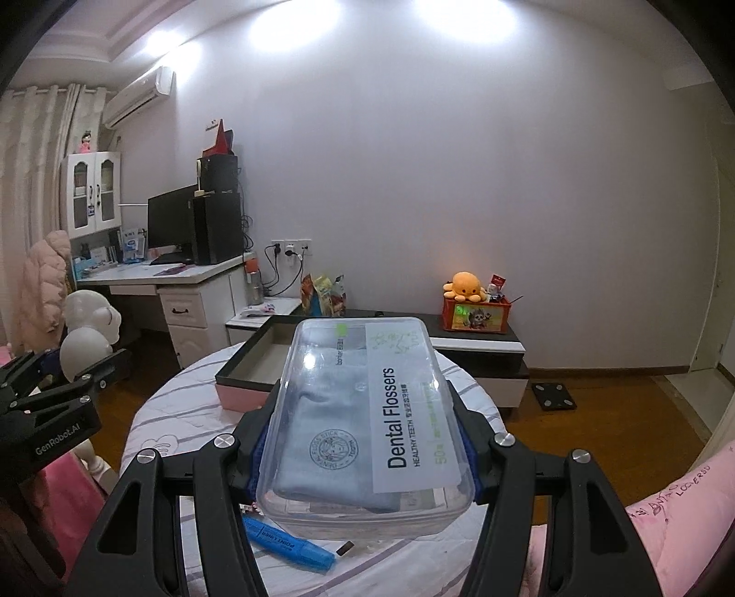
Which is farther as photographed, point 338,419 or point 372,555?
point 372,555

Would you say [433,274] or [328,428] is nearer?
[328,428]

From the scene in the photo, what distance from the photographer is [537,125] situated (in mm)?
1062

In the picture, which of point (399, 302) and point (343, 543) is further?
point (399, 302)

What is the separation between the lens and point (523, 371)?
3.880 feet

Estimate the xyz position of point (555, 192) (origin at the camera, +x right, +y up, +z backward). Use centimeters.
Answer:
(106.2, 67.4, -118.6)

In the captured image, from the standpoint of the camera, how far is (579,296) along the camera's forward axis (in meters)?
1.355

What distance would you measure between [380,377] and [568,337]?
74.24 inches

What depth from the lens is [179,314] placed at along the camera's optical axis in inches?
47.03

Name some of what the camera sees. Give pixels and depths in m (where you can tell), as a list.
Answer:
- clear dental flosser box (367, 418)
- blue highlighter (287, 541): 0.189 m
- table (155, 413): 0.340 m

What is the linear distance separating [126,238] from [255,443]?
2.638 metres

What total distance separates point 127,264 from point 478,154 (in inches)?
97.41

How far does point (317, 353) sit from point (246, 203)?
65.87 inches

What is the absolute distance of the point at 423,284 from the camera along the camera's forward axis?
4.947ft

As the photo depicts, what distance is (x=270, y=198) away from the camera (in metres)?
1.468

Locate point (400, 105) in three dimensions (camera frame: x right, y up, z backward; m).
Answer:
(0.202, 1.093, -1.172)

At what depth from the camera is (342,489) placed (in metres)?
0.066

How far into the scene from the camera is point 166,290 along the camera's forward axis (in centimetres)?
115.5
